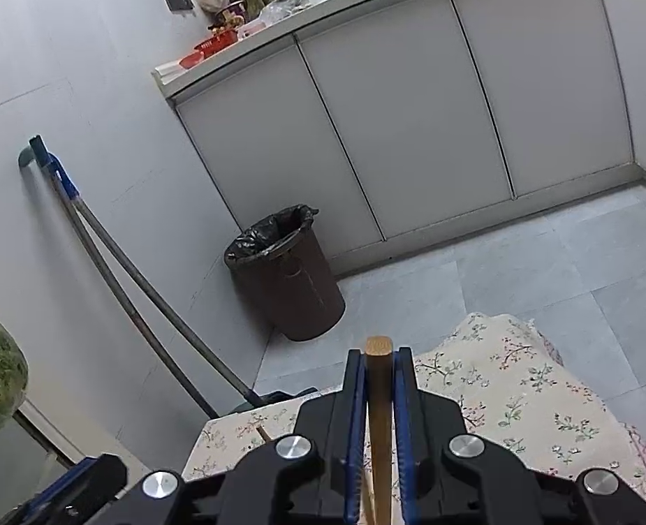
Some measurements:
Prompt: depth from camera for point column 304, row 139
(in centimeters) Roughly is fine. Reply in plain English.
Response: Measured from the camera, point column 304, row 139 is 114 cm away.

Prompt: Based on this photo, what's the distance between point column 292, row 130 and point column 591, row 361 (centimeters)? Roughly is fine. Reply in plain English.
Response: The direct distance between point column 292, row 130 and point column 591, row 361 works out to 92 cm.

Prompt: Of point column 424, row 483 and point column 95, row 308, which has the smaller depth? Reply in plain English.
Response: When point column 424, row 483 and point column 95, row 308 are compared by distance to the camera, the closer is point column 424, row 483.

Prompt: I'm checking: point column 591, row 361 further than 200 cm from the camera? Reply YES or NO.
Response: NO

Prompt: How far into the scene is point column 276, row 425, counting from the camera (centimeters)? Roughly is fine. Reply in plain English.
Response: The distance between the camera and point column 276, row 425 comes out to 57 cm.

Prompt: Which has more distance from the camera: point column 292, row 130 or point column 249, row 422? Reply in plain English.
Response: Depth comparison of point column 249, row 422 and point column 292, row 130: the farther is point column 292, row 130.

